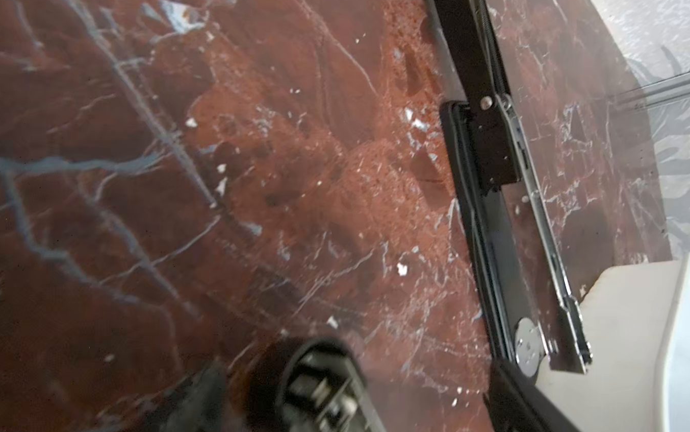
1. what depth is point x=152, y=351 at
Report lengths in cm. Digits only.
9.5
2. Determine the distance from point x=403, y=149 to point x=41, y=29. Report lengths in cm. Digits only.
13.5
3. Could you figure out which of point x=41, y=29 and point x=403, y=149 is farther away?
point x=403, y=149
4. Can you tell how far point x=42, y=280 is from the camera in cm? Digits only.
8.3
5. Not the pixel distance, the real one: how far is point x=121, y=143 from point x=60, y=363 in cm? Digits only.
5.1
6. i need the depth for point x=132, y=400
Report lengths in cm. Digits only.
9.2
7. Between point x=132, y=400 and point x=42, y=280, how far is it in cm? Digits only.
3.5
